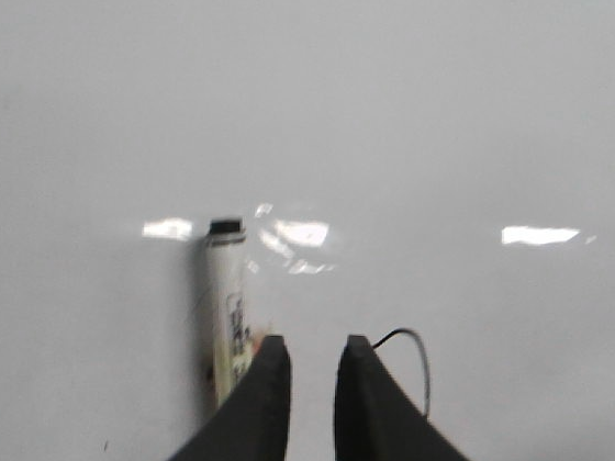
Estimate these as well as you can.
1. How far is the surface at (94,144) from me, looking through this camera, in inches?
8.0
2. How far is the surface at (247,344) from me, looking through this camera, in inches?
8.6
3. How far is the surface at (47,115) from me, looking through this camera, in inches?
7.8
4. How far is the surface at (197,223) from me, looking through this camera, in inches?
8.6
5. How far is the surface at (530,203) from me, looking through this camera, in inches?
10.6
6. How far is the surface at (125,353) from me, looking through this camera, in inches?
8.5
